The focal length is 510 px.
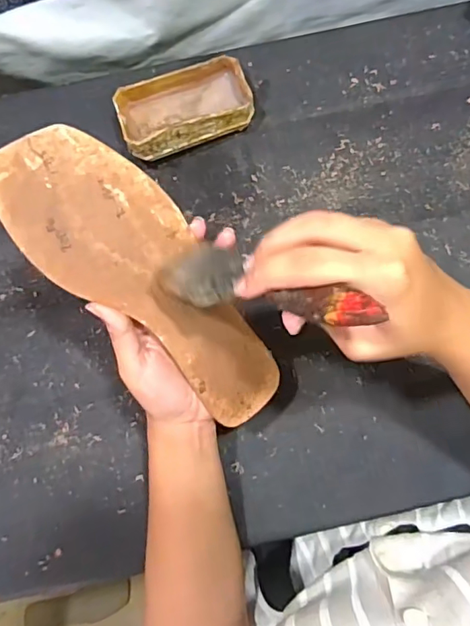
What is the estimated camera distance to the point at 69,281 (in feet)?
1.086

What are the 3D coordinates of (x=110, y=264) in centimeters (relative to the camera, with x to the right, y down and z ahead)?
(-8.0, -3.3, 33.4)

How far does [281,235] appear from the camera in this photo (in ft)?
0.806

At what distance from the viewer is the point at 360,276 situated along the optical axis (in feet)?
0.766

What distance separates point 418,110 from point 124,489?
17.90 inches

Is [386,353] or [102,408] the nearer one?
[386,353]

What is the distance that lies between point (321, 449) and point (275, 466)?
1.59 inches

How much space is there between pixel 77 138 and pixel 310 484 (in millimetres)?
319

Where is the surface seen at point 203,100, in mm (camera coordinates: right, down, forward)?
(-32, -214, 492)

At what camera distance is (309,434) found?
17.44 inches

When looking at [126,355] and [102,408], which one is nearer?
[126,355]

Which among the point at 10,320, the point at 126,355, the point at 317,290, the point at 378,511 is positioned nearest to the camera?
the point at 317,290

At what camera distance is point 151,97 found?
495 millimetres

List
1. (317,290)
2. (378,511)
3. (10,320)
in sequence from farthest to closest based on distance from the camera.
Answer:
(10,320) → (378,511) → (317,290)

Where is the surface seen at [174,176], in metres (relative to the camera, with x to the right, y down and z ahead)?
(-0.061, -0.142, 0.514)

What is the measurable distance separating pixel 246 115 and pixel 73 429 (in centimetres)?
32.5

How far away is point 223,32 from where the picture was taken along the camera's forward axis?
2.406ft

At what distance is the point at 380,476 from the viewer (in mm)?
430

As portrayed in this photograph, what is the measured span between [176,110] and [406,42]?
25.5 cm

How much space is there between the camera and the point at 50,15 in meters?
0.624

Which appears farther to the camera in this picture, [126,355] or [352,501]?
[352,501]

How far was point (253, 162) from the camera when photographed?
1.676 ft

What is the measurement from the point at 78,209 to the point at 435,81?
1.275ft
